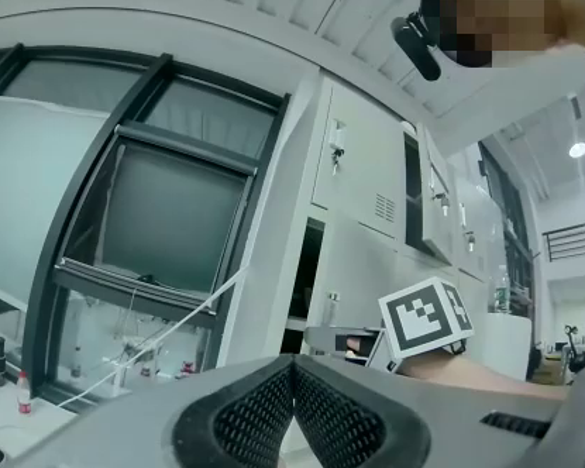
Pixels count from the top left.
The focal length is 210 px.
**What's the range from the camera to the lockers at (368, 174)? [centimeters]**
53.5 centimeters

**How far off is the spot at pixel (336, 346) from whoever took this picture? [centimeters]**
23.5 centimeters

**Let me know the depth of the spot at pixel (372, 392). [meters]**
0.066 meters

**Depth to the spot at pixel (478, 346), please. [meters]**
0.596 meters

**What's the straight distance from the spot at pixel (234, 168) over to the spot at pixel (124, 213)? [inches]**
26.9 inches

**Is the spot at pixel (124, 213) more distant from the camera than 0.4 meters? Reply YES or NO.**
YES

